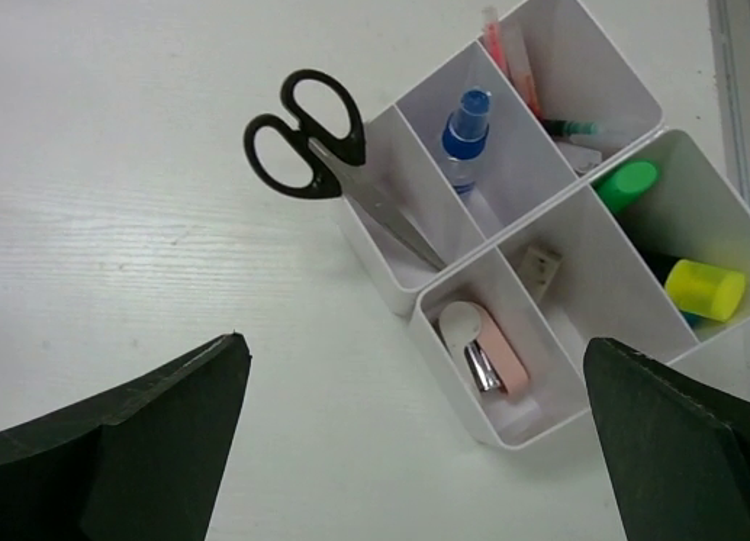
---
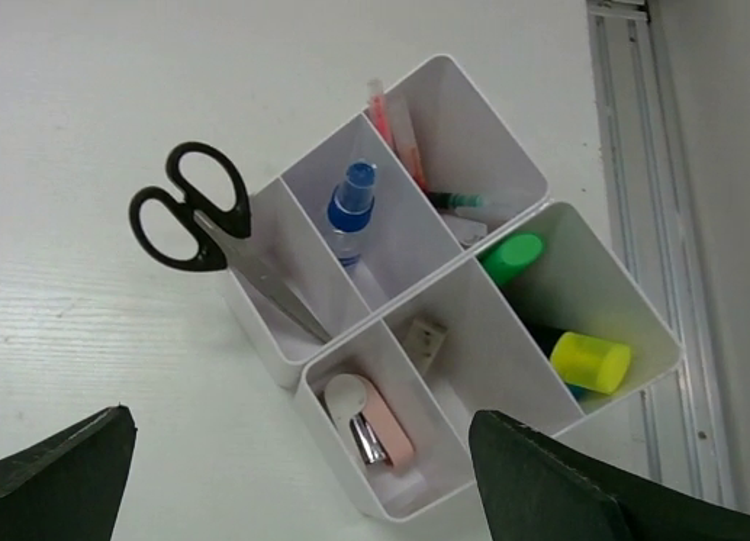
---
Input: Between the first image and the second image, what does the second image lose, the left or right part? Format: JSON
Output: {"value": "left"}
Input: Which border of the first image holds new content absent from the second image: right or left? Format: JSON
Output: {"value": "left"}
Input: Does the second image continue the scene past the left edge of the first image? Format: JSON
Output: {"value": "no"}
